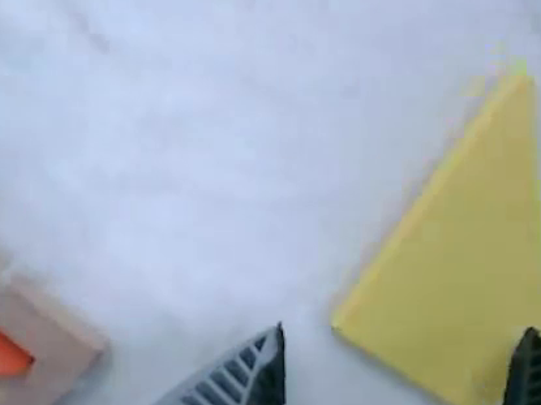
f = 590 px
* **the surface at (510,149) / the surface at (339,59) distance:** 1.6 inches
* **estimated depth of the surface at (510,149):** 4.8 inches
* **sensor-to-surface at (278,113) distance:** 5.0 inches
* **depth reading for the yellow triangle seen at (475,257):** 4.8 inches
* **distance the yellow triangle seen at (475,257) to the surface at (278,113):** 2.0 inches
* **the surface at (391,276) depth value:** 5.0 inches
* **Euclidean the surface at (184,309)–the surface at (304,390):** 1.3 inches
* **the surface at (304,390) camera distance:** 5.4 inches
